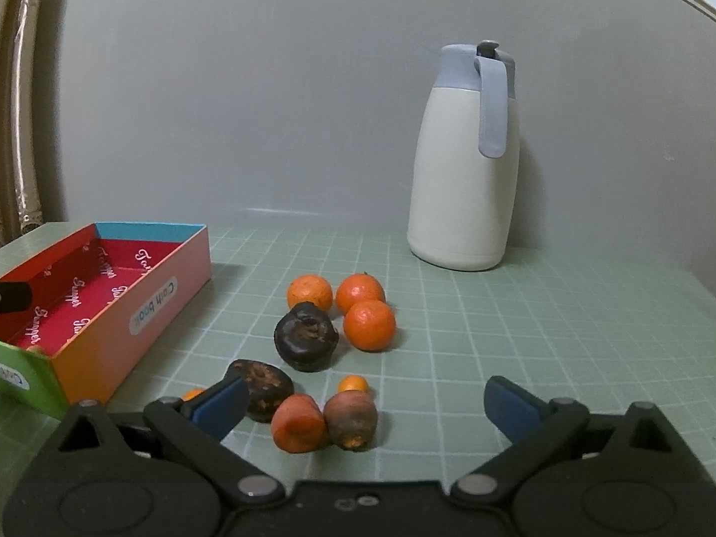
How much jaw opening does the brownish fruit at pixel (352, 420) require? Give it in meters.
0.028 m
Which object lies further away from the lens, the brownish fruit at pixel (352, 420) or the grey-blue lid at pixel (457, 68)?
The grey-blue lid
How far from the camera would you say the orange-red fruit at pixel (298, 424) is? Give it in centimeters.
18.0 cm
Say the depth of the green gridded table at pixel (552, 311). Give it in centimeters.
35.6 cm
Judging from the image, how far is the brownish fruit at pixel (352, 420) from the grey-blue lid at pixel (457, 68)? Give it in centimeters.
36.3 cm
